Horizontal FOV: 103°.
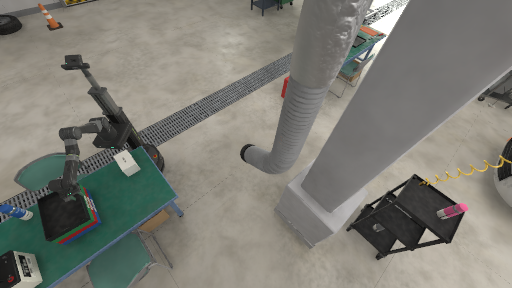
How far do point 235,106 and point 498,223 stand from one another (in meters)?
4.002

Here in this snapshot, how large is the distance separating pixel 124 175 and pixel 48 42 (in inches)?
179.53

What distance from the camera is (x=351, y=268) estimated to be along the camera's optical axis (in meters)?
2.293

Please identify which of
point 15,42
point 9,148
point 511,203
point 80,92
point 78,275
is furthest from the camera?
point 15,42

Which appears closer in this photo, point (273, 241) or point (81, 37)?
point (273, 241)

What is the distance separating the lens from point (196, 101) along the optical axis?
11.802 ft

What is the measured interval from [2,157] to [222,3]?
5.706 m

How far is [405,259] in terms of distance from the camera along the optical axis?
2.379 metres

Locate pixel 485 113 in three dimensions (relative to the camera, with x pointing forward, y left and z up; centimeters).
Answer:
(388.8, -432.1, 57.4)

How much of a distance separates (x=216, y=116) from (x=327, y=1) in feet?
10.176

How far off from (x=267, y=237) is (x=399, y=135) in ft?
6.318

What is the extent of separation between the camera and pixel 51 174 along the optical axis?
81.00 inches

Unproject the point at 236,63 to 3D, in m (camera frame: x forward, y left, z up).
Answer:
(4.286, 0.405, 1.671)

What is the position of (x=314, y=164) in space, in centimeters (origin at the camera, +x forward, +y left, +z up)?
(159.6, -45.2, -15.8)

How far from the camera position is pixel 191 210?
254.1 centimetres

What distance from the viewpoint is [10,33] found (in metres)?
4.356

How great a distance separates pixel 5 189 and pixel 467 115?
7.205 meters

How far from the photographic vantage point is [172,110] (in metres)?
3.445

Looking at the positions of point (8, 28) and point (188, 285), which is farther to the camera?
point (8, 28)

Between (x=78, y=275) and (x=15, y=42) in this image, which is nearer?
(x=78, y=275)

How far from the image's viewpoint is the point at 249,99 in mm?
3707

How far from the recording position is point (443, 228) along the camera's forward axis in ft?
5.420

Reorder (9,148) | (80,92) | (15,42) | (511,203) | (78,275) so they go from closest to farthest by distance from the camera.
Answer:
(78,275)
(511,203)
(9,148)
(80,92)
(15,42)
